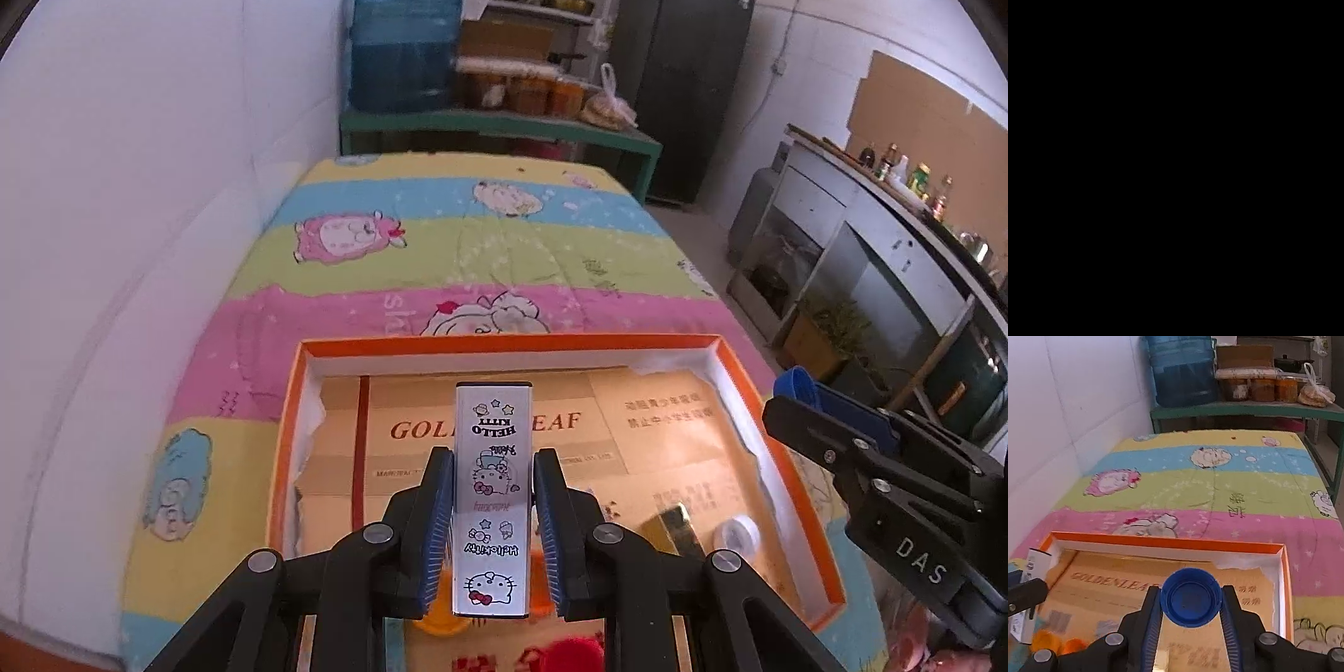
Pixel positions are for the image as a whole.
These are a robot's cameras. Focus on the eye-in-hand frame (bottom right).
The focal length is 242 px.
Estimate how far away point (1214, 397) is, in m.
0.857
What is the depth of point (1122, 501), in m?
0.391
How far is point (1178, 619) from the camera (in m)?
0.115
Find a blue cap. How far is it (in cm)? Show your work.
Location: (1192, 597)
Edge pixels: (1190, 627), (1192, 567)
Apparent span = sqrt((1192 - 1190)^2 + (627 - 567)^2) = 60 px
Actual span ≈ 3.0 cm
Distance = focal length * actual span / apparent span = 242 * 3.0 / 60 = 12.1 cm
